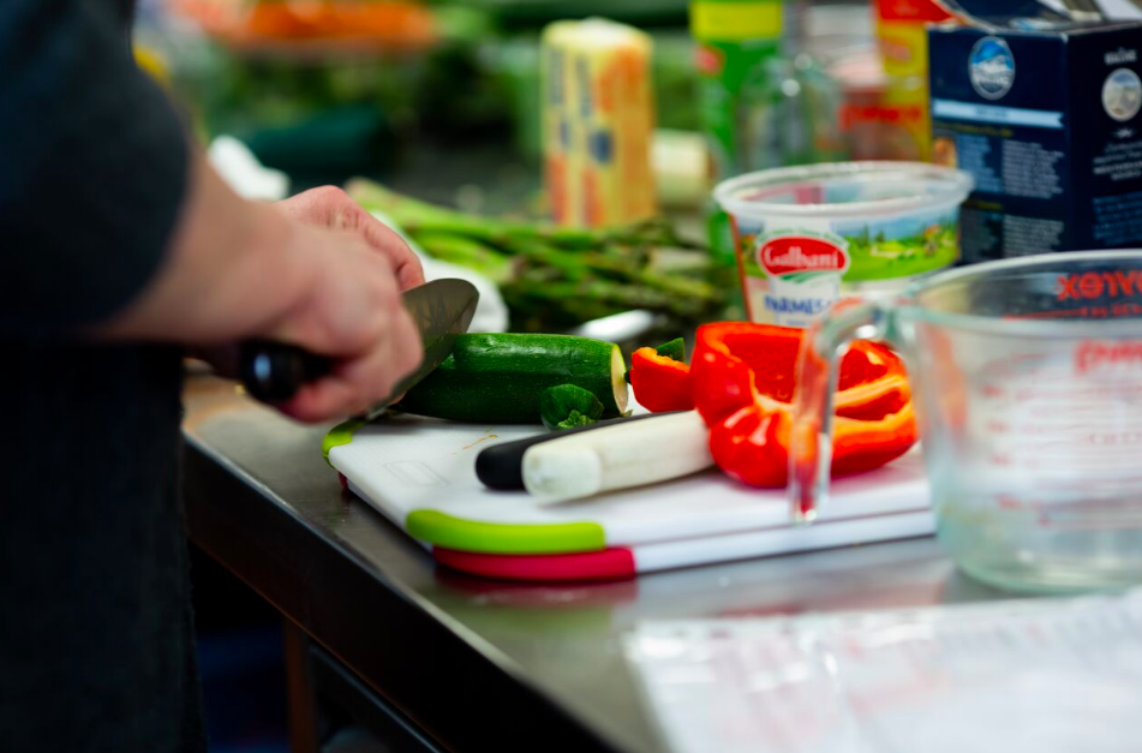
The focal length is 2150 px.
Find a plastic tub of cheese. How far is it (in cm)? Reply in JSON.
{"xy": [838, 232], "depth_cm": 99.4}
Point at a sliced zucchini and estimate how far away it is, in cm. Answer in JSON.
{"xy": [516, 378], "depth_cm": 94.8}
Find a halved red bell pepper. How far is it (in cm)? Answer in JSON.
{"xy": [765, 401], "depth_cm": 86.6}
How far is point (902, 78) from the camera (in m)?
1.226
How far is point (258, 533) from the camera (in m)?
0.940
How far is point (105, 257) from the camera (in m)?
0.686
